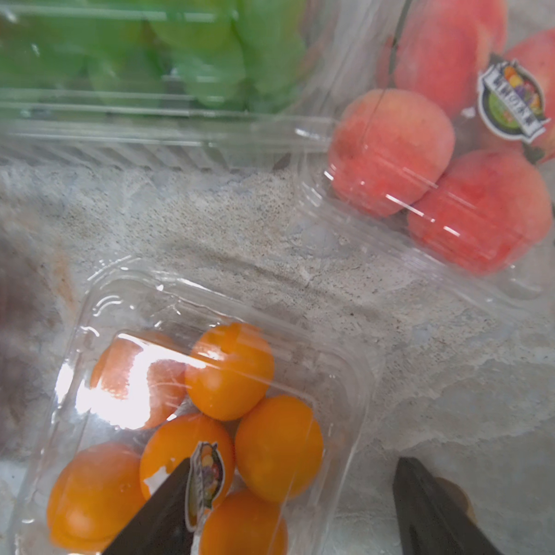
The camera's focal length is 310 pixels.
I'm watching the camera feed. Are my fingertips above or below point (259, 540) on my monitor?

above

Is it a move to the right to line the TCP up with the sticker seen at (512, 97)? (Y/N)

Y

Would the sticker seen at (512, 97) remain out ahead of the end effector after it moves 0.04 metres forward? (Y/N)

Y

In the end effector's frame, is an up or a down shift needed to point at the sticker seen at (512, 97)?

up

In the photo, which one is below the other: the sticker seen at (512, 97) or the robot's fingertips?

the robot's fingertips

